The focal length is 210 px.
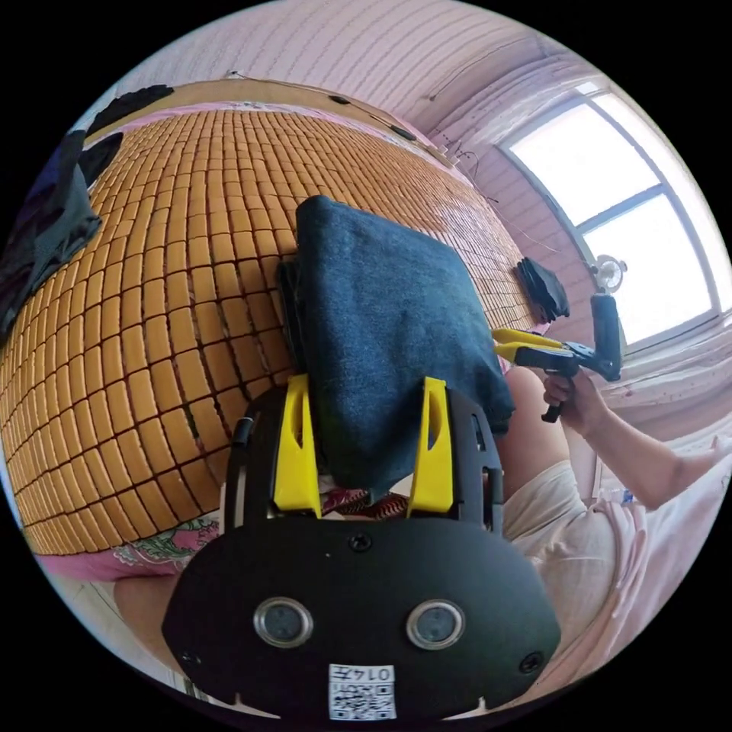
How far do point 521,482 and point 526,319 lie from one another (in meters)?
0.600

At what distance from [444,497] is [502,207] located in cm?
221.6

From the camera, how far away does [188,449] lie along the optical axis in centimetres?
13.4

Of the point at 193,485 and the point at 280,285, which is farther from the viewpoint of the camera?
the point at 280,285

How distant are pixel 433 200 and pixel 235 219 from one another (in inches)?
24.00

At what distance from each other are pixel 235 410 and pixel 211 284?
0.428ft

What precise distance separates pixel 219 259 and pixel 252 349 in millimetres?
114

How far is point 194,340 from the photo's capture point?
156 mm

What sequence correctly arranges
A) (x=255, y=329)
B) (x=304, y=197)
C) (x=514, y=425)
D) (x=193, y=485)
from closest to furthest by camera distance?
1. (x=193, y=485)
2. (x=255, y=329)
3. (x=304, y=197)
4. (x=514, y=425)

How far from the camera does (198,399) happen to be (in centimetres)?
14.9

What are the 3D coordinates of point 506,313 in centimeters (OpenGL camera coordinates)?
(40.6, 17.5, -54.1)

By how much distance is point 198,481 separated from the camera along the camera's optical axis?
0.429 ft

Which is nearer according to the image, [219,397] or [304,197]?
[219,397]

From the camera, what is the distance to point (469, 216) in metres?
0.673

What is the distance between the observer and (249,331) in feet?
0.614

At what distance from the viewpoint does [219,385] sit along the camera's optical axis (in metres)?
0.162

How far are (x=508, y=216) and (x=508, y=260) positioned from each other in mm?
1120

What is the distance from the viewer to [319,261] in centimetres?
13.1

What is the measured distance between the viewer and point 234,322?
18.0 centimetres

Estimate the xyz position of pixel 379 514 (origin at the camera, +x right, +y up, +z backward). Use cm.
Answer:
(3.1, -39.0, -52.2)

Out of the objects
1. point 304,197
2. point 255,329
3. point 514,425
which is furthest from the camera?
point 514,425

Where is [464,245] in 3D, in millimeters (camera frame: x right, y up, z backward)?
(278, 369, -519)
